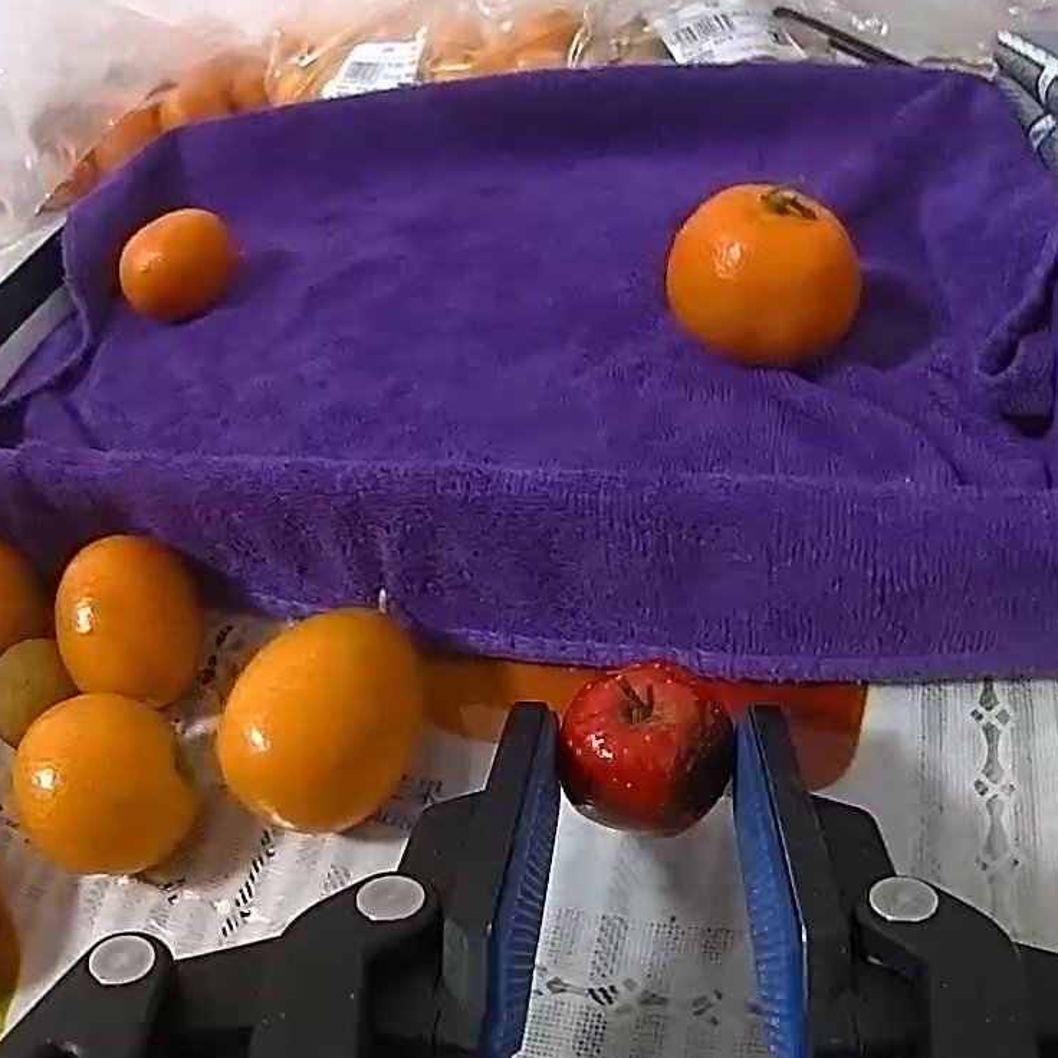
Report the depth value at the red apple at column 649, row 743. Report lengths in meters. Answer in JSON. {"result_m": 0.106}
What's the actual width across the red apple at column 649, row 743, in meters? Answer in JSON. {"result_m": 0.021}
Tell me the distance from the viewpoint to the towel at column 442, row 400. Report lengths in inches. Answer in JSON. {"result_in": 8.2}
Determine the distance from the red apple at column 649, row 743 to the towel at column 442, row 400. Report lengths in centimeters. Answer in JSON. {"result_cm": 12.6}
